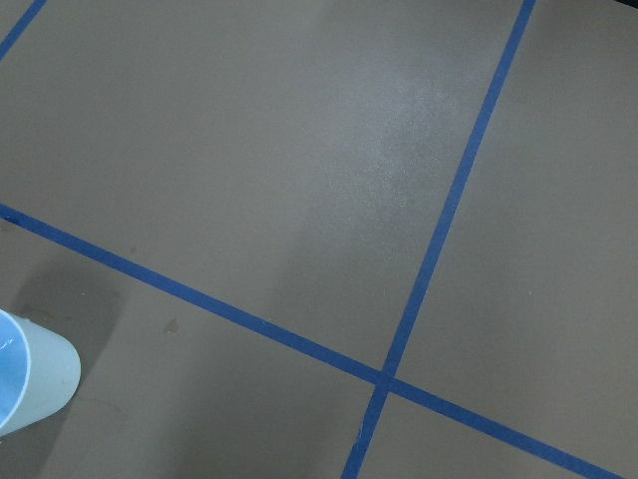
(1) The spot at pixel (132, 79) or the spot at pixel (454, 446), which one's closer? Answer in a sentence.
Solution: Comparing the spot at pixel (454, 446) with the spot at pixel (132, 79), the nearer to the camera is the spot at pixel (454, 446).
(2) does the spot at pixel (575, 363) exceed 80 cm in distance from the camera
Yes or no?
Solution: no
(3) Compute the depth of the spot at pixel (527, 343) in camera coordinates. Give it in cm. Round it. Tell me briefly.
Solution: The spot at pixel (527, 343) sits 33 cm from the camera.
(4) Let me check the distance from the spot at pixel (220, 231) to the spot at pixel (527, 343). Give it in cm. Round it. Answer in a sentence.
Solution: Taking depth into account, the spot at pixel (220, 231) and the spot at pixel (527, 343) are 24 cm apart.
(5) What's the depth of the spot at pixel (220, 231) in this frame (cm)? Round it. Answer in a sentence.
Solution: The range from the camera to the spot at pixel (220, 231) is 35 cm.
(6) Report the depth value at the spot at pixel (32, 186). Give it in cm. Round it. Answer in a sentence.
Solution: Along the camera's viewing axis, the spot at pixel (32, 186) is 36 cm out.
(7) distance camera the spot at pixel (591, 243)
Give it in cm. Round it. Answer in a sentence.
Solution: The z-distance from the camera to the spot at pixel (591, 243) is 36 cm.
